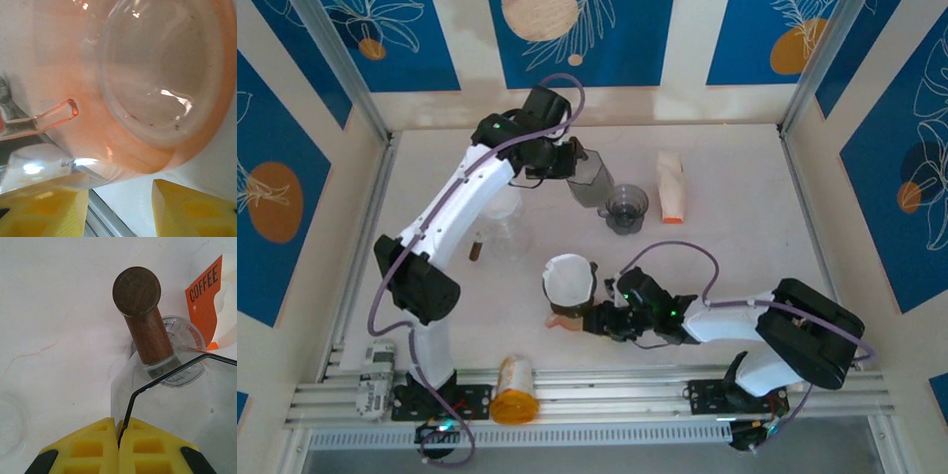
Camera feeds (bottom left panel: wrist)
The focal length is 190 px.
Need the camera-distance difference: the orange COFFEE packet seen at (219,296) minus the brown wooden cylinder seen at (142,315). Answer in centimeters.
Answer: 21.3 centimeters
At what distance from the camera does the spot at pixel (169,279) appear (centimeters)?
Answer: 38.7 centimeters
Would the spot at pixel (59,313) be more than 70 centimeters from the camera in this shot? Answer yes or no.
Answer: no
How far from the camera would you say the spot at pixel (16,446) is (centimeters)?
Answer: 29.9 centimeters
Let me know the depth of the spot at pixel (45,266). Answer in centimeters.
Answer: 33.1 centimeters
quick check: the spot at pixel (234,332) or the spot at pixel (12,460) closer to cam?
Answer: the spot at pixel (12,460)
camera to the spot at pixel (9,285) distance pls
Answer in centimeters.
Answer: 31.5 centimeters
